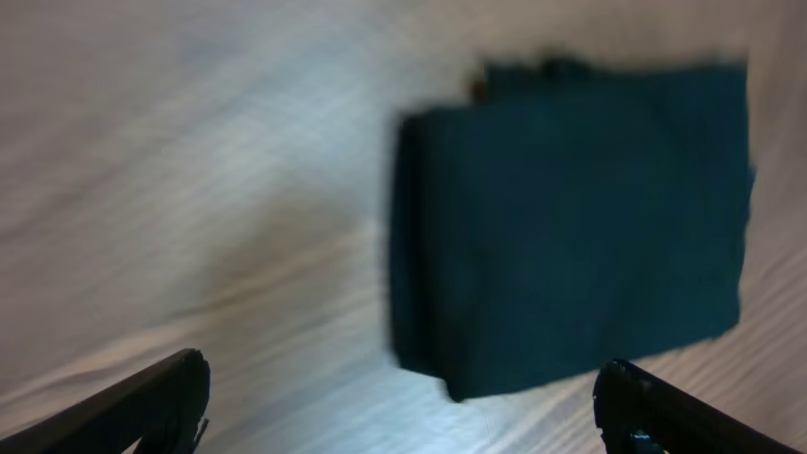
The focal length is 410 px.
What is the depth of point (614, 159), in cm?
24.1
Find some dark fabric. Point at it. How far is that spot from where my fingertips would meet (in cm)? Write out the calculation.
Where the fingertips would meet: pixel (400, 373), depth: about 9.5 cm
Dark fabric: pixel (573, 188), depth: about 23.4 cm
Forward = object depth - fingertip depth = 23.4 - 9.5 = 13.9 cm
Right of the fingertips: about 9.7 cm
Down from the fingertips: about -5.6 cm
Distance = sqrt(forward^2 + right^2 + down^2) = sqrt(13.9^2 + 9.7^2 + (-5.6)^2) = 17.9 cm
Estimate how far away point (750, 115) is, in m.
0.29
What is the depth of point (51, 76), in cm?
19.9
